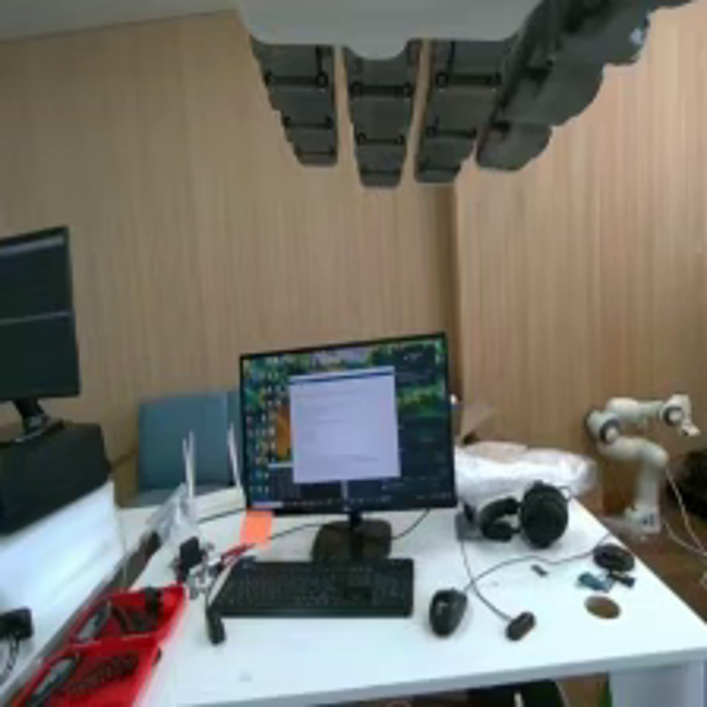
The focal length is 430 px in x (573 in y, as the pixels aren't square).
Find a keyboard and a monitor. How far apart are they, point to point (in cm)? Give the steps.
Keyboard: at (314, 588), depth ≈ 95.4 cm
Monitor: at (348, 424), depth ≈ 109.9 cm
Gap in the image plane ≈ 26.7 cm
Depth gap = 109.9 − 95.4 = 14.5 cm
Straight-line distance = √(gap in the image plane² + depth gap²) = √(26.7² + 14.5²) = 30.4 cm
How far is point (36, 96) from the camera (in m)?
2.616
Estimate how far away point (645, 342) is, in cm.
254.1
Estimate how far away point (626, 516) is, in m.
2.465
